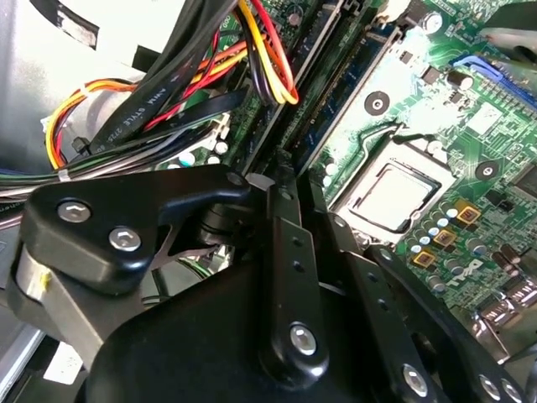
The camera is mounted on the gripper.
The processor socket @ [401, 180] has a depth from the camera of 17.3 centimetres.
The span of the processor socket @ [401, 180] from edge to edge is 5.4 centimetres.
